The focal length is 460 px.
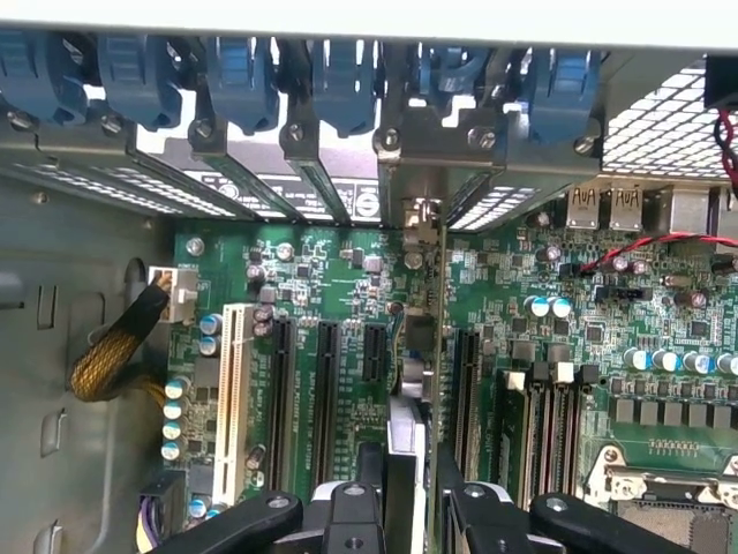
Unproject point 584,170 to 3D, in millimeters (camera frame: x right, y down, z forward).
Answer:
(46, -24, 97)

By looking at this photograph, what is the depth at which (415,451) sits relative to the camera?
0.132 metres

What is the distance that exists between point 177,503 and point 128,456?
30mm

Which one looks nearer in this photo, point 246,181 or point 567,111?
point 567,111

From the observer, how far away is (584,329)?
0.669 feet

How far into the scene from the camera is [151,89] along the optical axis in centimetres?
8.7

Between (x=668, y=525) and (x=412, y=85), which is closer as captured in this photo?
(x=412, y=85)

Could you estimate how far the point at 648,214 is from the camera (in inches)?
7.44

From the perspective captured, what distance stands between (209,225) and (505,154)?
0.154m

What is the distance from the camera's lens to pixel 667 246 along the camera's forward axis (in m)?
0.202

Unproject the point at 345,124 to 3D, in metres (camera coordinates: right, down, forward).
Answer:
(-0.004, -0.031, 0.090)

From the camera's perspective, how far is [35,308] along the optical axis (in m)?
0.140

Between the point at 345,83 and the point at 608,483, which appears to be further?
the point at 608,483

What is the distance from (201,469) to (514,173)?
18.7cm

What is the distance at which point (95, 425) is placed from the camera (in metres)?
0.172

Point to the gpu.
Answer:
[422, 346]

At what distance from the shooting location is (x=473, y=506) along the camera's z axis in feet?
0.337
